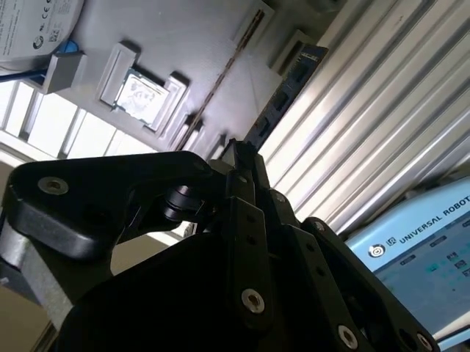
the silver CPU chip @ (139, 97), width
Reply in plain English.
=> Around 37 mm, I'd say.
